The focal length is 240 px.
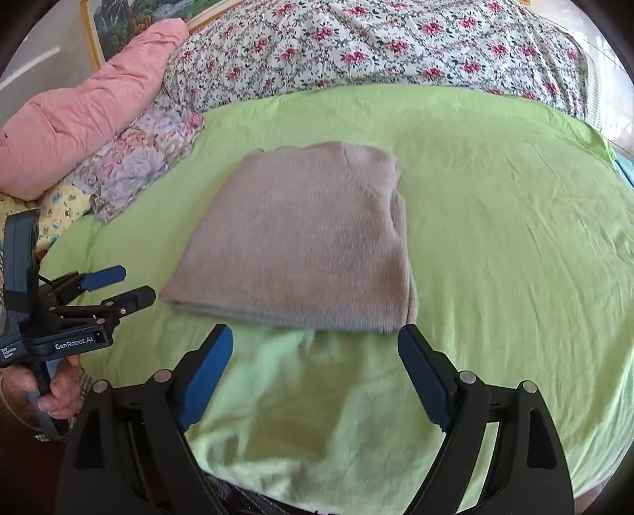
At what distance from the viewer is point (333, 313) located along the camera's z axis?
0.16 meters

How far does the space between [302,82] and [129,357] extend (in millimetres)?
648

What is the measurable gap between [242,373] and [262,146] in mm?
475

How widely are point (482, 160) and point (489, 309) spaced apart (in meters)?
0.26

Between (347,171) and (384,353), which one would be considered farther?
(347,171)

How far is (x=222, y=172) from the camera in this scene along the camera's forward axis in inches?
17.45

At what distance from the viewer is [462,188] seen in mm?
250

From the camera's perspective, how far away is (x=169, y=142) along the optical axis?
22.68 inches

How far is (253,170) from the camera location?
0.28 m

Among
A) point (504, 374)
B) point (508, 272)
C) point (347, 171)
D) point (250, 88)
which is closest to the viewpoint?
point (504, 374)

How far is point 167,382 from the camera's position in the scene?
67 millimetres

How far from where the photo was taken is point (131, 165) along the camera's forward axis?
49.9 centimetres

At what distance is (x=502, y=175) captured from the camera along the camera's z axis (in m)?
0.24

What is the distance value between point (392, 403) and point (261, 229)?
6.93 inches

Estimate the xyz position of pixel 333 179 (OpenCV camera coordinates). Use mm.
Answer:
(20, -88, 244)

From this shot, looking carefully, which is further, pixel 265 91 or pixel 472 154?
pixel 265 91

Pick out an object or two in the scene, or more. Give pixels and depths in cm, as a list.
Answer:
- folded beige sweater (300, 234): 20.8 cm

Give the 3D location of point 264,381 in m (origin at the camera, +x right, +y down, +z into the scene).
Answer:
(-0.039, 0.092, 0.172)
